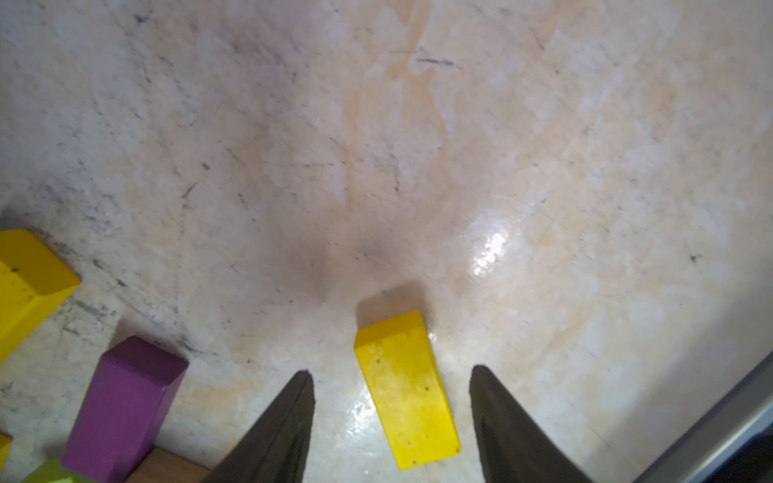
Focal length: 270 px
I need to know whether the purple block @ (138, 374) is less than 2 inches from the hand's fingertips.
No.

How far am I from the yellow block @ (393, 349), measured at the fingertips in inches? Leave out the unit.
0.6

